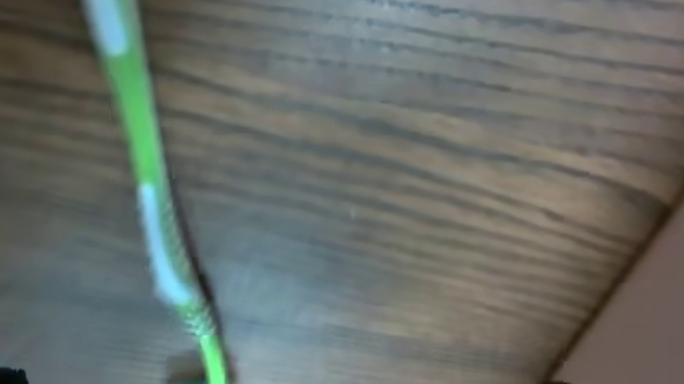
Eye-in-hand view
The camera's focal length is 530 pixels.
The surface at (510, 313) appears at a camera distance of 17.6 cm.
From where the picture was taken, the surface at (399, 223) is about 15.3 cm away.
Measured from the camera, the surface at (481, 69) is 13.8 cm away.
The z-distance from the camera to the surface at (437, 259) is 16.1 cm.
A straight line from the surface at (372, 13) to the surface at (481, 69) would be 3.2 cm long.
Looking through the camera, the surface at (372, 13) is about 12.7 cm away.
